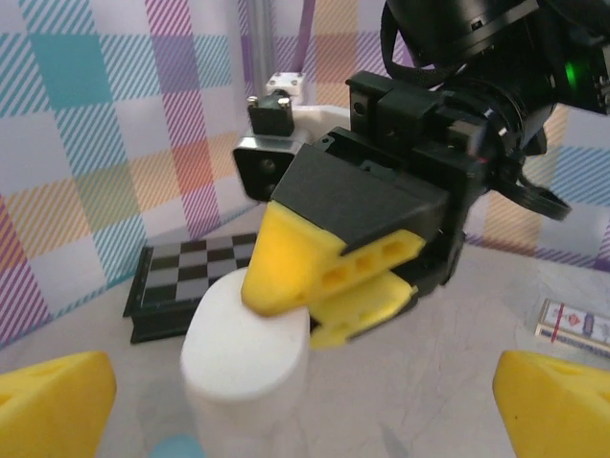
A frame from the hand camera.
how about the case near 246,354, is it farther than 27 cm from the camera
No.
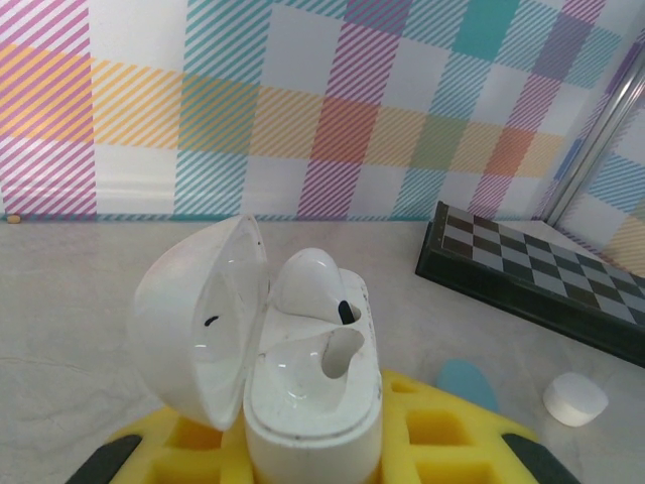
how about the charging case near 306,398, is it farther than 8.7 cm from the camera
No.
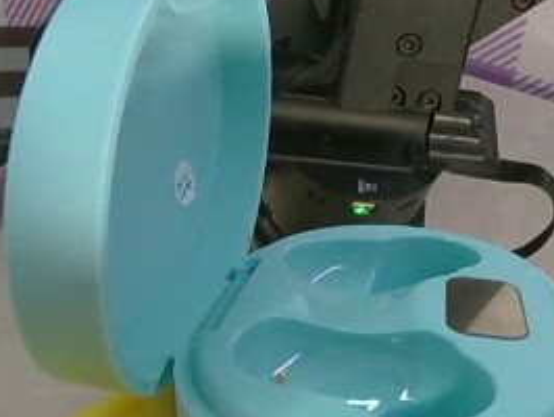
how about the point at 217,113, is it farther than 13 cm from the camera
No.
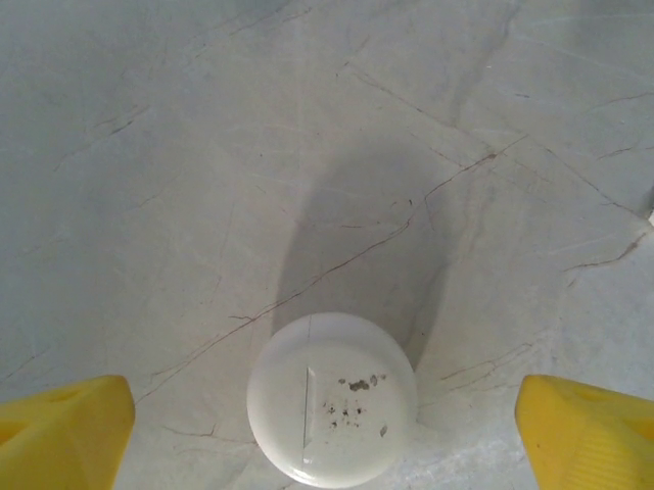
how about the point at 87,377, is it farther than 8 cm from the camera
Yes.
